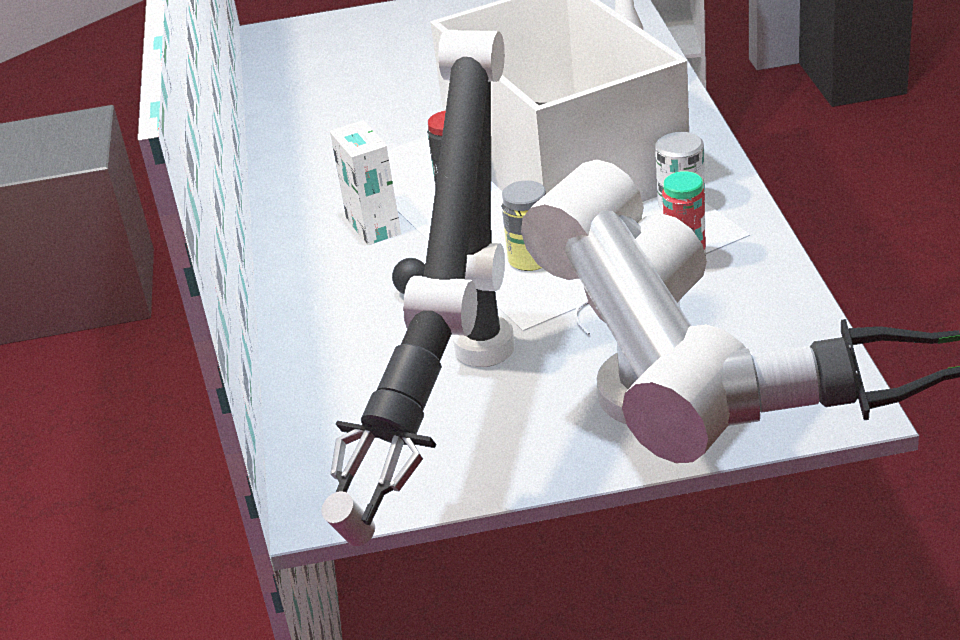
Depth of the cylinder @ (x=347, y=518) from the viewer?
~5.3 ft
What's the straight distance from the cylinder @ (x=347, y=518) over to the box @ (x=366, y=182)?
~2.7 ft
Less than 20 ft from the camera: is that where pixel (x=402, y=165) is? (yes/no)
yes
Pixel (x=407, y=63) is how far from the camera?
~9.5 ft
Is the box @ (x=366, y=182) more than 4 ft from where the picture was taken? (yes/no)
yes
